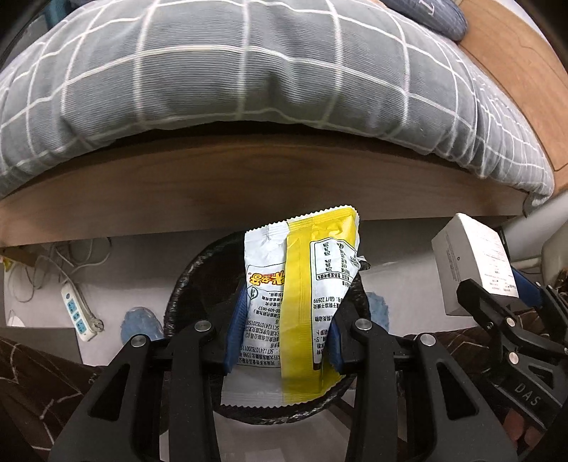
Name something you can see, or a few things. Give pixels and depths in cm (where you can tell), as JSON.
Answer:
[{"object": "black bag", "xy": [185, 277], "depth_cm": 26.0}, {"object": "grey checked duvet", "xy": [248, 71], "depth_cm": 7.6}, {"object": "white power strip", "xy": [76, 309]}]

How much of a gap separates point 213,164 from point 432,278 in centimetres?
77.7

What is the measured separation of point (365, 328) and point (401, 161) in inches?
6.70

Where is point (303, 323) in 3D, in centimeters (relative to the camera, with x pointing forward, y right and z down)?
(8.9, 0.9, 3.9)

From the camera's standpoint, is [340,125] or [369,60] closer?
[369,60]

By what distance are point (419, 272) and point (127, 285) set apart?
88.1 centimetres

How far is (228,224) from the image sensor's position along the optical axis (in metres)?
0.278

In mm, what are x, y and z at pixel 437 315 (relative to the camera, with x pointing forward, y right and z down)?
(586, 549, 289)

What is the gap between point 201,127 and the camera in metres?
0.134

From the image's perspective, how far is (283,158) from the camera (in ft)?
0.541

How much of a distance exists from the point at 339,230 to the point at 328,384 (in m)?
0.078

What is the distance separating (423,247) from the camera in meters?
0.655

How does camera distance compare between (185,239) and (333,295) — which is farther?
(185,239)

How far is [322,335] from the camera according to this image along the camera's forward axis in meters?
0.085

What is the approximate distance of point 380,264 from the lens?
1.976 ft

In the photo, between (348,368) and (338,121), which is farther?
(338,121)

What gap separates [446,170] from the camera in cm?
19.3

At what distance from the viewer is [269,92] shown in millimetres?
87
